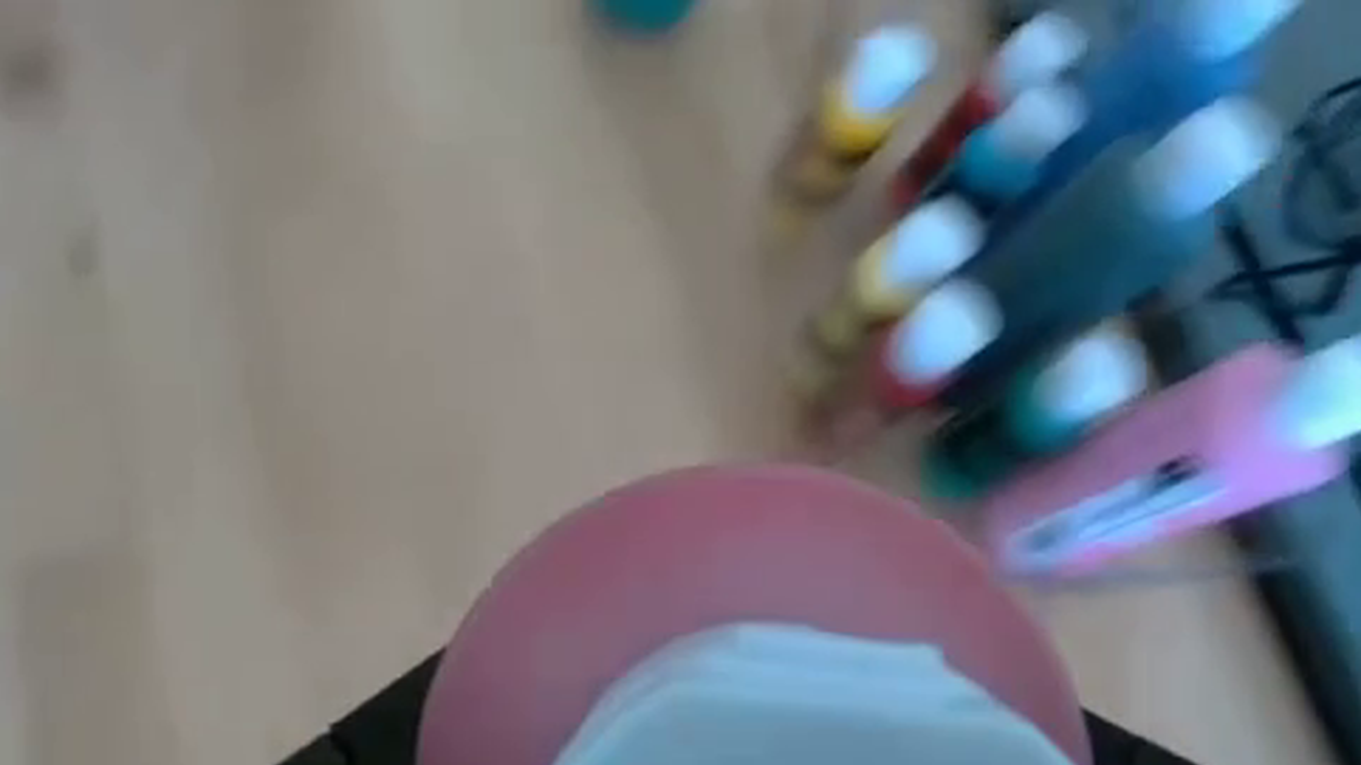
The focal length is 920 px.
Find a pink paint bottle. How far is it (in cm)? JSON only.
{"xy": [1232, 441], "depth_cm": 29.2}
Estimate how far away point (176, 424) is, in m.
0.361
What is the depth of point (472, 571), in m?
0.369
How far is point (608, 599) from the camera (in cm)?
7.2
